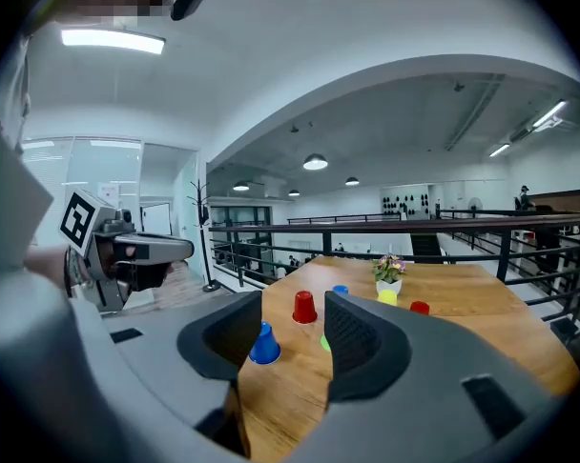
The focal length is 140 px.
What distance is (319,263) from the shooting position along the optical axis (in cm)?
85.5

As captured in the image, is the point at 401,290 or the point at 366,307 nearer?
the point at 366,307

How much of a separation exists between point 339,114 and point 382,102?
975 millimetres

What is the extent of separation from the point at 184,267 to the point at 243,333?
405.8 cm

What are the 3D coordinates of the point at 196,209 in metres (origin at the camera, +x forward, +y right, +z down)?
(2.082, -1.519, -0.349)

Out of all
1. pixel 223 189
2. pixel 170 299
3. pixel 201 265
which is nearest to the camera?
pixel 170 299

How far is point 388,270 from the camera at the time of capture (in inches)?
15.80

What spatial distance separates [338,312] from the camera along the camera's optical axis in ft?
0.272

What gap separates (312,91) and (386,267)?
54.45 inches

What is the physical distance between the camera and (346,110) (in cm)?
239.1

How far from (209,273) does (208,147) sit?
218.3cm

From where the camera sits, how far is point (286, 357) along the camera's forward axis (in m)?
0.263

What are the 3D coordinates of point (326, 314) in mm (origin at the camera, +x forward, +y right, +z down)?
(96, 26, 61)

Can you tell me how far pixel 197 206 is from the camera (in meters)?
1.985

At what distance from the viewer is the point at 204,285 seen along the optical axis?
222.8cm

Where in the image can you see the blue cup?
(264, 345)

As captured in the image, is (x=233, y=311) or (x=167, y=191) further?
(x=167, y=191)

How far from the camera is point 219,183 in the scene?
4897 millimetres
